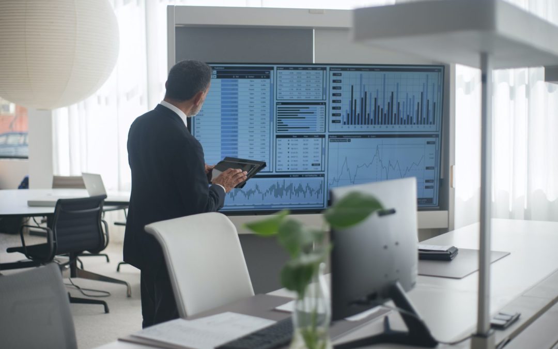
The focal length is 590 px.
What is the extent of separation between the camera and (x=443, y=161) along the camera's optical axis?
368 cm

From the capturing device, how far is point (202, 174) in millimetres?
2484

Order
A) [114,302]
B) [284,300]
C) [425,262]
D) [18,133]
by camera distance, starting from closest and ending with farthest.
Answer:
[284,300]
[425,262]
[114,302]
[18,133]

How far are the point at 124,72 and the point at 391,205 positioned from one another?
18.6ft

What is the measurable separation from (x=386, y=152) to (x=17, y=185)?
622 cm

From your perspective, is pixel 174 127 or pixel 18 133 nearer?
pixel 174 127

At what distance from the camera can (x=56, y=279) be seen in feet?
5.20

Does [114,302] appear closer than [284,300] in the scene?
No

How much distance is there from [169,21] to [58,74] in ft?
4.70

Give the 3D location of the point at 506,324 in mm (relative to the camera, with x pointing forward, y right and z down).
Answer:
(1592, 615, 406)

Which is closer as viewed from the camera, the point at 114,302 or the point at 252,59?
the point at 252,59

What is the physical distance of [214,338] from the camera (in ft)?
4.86

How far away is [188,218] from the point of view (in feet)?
6.70

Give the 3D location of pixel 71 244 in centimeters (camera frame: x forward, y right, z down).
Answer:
(422, -149, 50)

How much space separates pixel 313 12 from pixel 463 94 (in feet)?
7.31

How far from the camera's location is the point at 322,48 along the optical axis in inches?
142

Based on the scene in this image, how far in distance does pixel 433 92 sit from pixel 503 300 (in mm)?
2017

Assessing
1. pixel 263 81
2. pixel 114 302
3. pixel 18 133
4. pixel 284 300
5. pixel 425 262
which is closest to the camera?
pixel 284 300

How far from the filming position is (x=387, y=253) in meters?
1.43

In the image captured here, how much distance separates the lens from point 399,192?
1517 millimetres

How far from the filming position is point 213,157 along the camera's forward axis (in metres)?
3.48

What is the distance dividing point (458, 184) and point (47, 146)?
4864 millimetres

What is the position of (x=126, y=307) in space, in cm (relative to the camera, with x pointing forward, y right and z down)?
(440, -114, 100)
